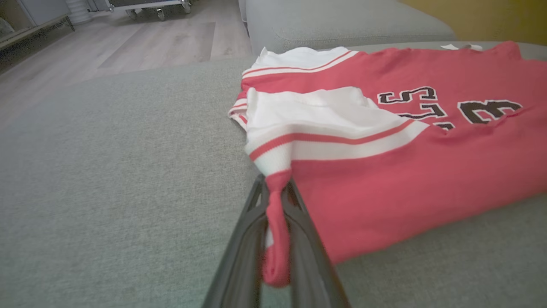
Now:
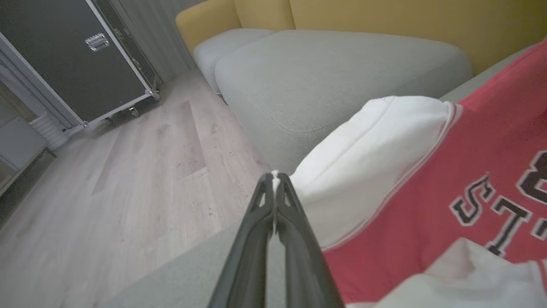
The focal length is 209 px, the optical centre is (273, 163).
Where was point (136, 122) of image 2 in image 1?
[159, 24]
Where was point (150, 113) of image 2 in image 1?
[175, 21]
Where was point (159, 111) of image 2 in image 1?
[184, 22]
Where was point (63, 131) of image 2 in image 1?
[88, 10]
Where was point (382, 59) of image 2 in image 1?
[384, 13]
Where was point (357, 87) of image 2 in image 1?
[349, 23]
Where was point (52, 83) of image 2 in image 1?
out of view
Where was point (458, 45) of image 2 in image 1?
[457, 32]
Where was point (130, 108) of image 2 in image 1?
[159, 8]
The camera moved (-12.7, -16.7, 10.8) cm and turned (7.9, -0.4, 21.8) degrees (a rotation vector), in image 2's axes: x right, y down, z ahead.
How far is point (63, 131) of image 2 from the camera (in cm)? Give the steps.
In image 1: (88, 10)
Lens distortion: too large to triangulate
Depth ~ 230.4 cm
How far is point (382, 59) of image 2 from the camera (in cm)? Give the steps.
In image 1: (384, 13)
Lens distortion: small
Corrected for the turn = (384, 13) rotated by (-7.9, 0.4, -21.8) degrees = (323, 25)
Shift in x = 323 - 382 = -59 px
Pixels from centre = 323 - 273 = 50 px
Depth = (focal length * move right - pixels from centre * move ahead) / shift = (209 * (-12.7) - 50 * 10.8) / (-59) = (-2654.3 - 540) / (-59) = -3194.3 / (-59) = 54.1 cm
